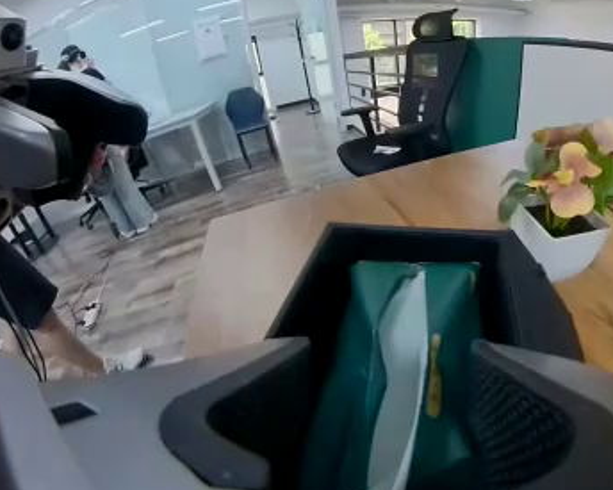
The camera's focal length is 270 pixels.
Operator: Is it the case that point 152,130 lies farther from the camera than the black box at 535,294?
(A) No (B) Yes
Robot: B
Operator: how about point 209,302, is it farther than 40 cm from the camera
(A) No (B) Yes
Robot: A
